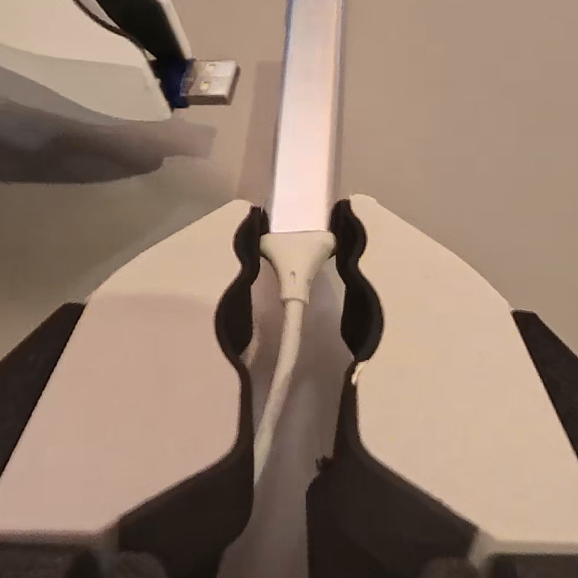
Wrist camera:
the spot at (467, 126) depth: 205 millimeters
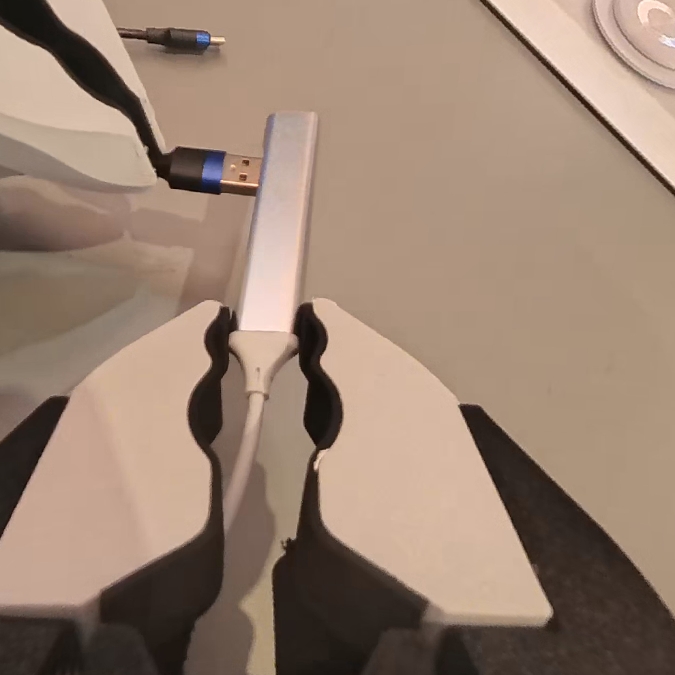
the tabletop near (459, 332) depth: 236 millimeters
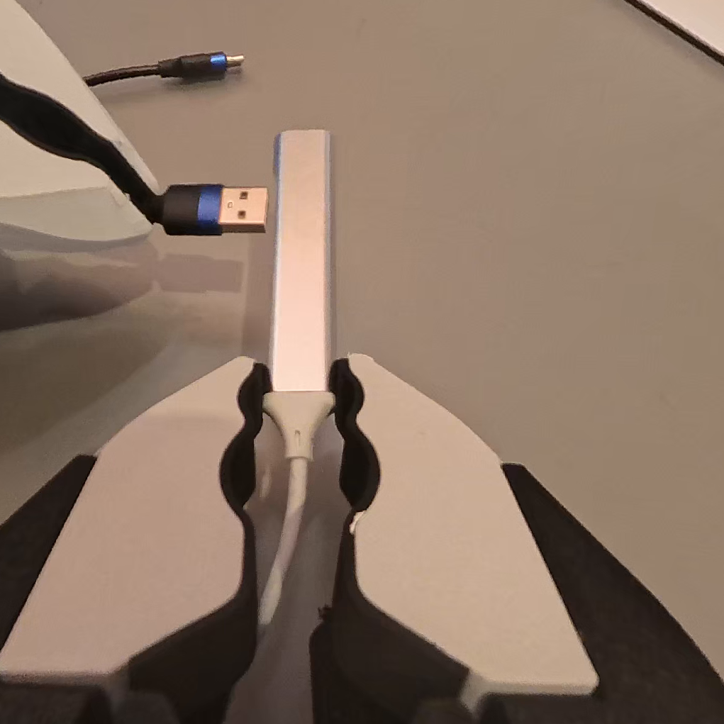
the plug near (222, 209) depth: 151 millimeters
